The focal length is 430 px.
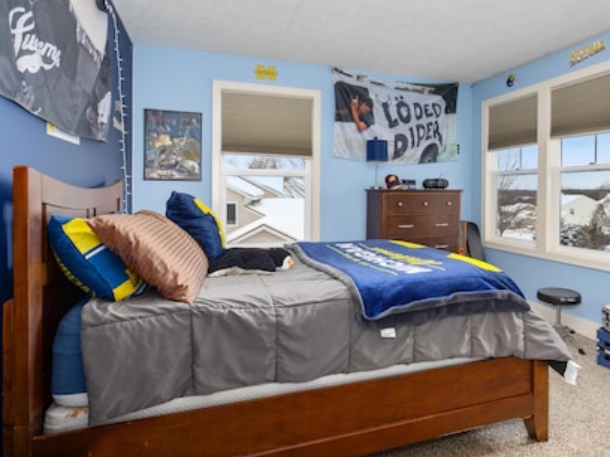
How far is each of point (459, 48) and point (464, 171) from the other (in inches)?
61.1

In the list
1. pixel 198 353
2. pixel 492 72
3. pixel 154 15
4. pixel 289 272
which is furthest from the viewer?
pixel 492 72

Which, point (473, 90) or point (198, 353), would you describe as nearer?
point (198, 353)

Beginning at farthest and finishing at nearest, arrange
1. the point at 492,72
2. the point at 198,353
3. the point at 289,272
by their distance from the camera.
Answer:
the point at 492,72 → the point at 289,272 → the point at 198,353

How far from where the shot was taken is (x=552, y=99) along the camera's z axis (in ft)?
11.8

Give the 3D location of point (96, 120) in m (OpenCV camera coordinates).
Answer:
(-1.13, -0.61, 2.56)

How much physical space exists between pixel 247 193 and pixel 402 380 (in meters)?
3.02

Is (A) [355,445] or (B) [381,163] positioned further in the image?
(B) [381,163]

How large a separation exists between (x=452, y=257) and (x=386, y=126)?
237 centimetres

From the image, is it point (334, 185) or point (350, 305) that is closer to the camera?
point (350, 305)

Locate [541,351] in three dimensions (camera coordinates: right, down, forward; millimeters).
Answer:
(1070, 556, 1846)

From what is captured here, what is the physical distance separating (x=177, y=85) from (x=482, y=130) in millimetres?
3110

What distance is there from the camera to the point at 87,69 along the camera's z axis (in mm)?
2331

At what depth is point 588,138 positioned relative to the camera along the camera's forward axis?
339cm

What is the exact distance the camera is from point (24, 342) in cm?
143

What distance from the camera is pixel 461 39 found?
3377 mm

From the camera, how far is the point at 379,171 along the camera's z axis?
450 cm

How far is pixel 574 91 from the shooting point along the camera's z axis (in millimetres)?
3371

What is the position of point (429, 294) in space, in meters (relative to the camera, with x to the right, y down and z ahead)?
(0.52, 0.27, 1.76)

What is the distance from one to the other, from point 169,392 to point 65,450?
337 mm

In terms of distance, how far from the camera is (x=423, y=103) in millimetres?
4514

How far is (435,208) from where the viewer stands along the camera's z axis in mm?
4138

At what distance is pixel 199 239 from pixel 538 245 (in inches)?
121
